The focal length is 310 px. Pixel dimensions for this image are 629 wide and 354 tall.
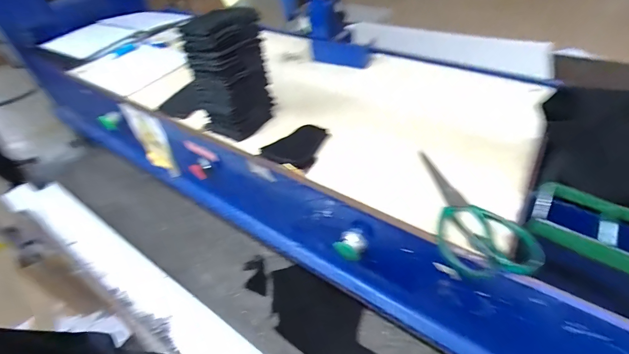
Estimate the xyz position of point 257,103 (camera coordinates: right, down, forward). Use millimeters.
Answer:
(-95, -121, 510)

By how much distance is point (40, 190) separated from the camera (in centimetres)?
94.7

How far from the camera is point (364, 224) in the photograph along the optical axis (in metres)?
0.44

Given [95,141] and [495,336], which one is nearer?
[495,336]

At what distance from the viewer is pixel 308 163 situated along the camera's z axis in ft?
1.55

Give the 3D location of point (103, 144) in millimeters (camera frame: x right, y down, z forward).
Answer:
(-629, -96, 921)

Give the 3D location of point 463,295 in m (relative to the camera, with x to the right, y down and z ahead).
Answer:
(0.188, 0.149, 0.388)

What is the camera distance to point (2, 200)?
35.22 inches

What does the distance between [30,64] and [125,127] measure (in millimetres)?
399

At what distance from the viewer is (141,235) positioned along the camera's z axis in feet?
2.57

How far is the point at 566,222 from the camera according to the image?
1.148ft

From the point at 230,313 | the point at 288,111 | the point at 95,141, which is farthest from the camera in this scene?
the point at 95,141

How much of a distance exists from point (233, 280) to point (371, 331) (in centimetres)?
30.8

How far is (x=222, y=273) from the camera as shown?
691 millimetres

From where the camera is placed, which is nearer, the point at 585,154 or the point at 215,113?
the point at 585,154

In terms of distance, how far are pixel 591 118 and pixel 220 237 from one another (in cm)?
71.9

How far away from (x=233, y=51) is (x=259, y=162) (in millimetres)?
161

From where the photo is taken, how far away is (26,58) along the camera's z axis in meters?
0.82

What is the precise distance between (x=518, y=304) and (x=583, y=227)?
0.11 metres

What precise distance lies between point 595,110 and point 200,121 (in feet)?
1.88

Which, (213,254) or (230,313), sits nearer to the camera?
(230,313)

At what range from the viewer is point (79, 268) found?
708 millimetres

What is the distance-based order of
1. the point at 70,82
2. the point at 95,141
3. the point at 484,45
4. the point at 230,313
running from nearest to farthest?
1. the point at 230,313
2. the point at 70,82
3. the point at 95,141
4. the point at 484,45
